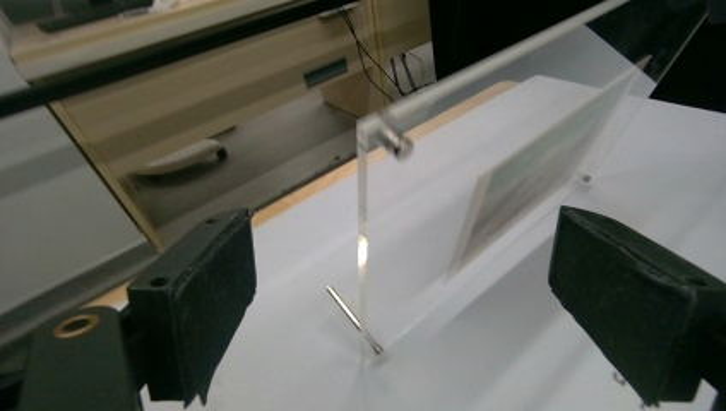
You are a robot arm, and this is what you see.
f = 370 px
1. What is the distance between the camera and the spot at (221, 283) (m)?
It's about 0.079 metres away.
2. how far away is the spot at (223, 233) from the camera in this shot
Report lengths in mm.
About 84 millimetres from the camera.
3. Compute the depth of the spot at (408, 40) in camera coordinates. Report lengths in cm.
The camera is 170.5 centimetres from the spot at (408, 40).
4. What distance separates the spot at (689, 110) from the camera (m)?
0.505 metres or so.
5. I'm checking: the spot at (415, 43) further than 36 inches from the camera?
yes
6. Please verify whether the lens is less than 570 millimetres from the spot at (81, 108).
no
